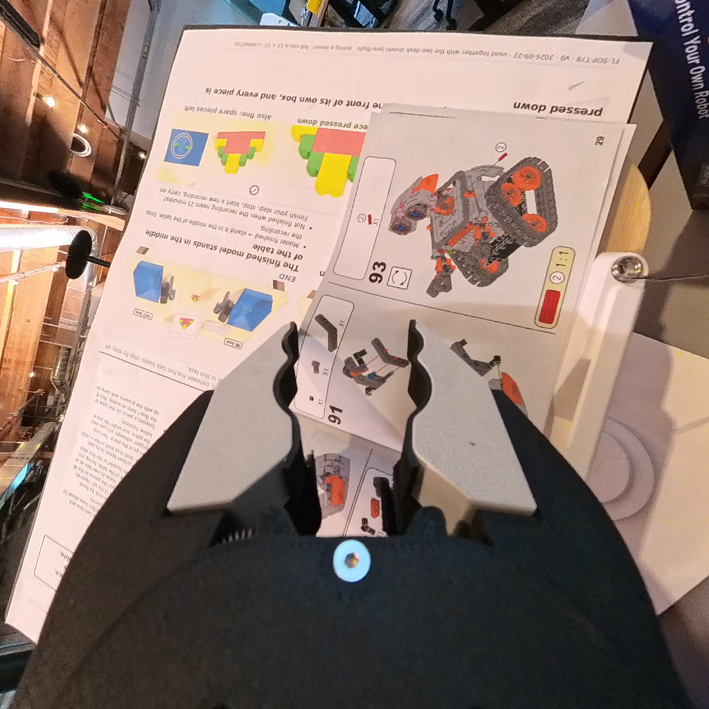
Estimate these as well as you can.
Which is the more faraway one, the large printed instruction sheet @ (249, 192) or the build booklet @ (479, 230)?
large printed instruction sheet
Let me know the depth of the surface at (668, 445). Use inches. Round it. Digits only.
9
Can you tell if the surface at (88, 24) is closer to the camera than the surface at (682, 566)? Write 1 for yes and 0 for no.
0
